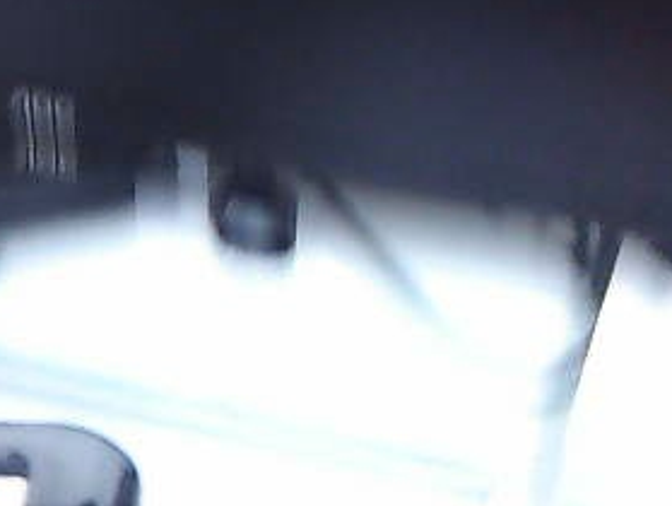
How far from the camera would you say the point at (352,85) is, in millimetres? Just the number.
352

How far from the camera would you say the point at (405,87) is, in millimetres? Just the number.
350

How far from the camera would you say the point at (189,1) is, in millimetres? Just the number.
338

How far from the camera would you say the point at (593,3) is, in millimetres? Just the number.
322

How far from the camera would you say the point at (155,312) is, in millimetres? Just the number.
461

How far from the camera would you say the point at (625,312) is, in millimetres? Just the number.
477

